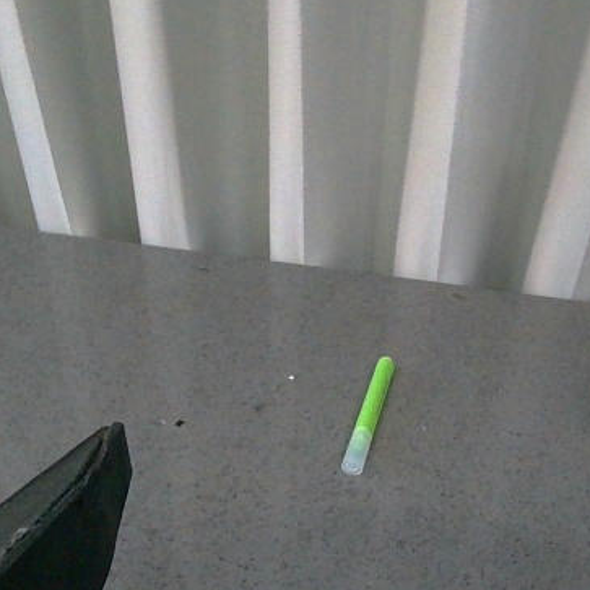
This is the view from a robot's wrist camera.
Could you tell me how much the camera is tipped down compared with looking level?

30°

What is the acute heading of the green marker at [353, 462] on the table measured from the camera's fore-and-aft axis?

17°

